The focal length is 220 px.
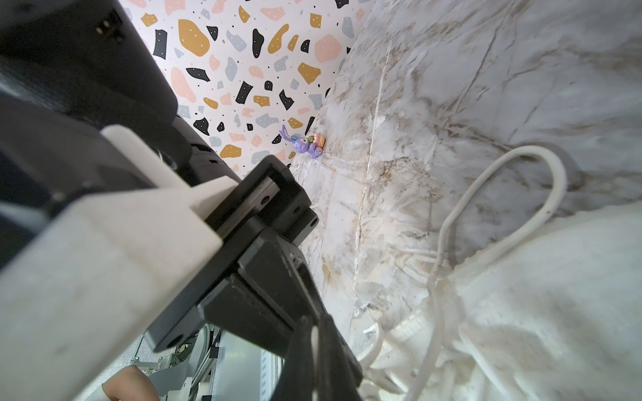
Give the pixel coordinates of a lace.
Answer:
(314, 338)

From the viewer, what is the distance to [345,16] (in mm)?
496

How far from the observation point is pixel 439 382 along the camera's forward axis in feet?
0.35

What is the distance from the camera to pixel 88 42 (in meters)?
0.08

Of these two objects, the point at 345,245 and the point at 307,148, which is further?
the point at 307,148

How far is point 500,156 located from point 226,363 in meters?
0.71

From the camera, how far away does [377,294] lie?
0.730 ft

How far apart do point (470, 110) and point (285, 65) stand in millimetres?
461

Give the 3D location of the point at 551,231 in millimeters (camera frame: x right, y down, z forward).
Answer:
(112, 15, 106)

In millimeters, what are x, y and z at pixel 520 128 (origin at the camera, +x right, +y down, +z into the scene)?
(141, -45, 155)

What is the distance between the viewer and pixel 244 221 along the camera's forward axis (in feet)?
0.37

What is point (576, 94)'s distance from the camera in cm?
13.4

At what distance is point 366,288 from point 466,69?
21.9cm

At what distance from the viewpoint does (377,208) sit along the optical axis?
260 millimetres

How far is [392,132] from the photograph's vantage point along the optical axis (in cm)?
27.5

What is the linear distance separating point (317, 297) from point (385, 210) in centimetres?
16.3

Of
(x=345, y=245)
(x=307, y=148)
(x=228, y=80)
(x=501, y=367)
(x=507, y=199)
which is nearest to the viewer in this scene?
(x=501, y=367)

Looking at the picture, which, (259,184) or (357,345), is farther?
(357,345)
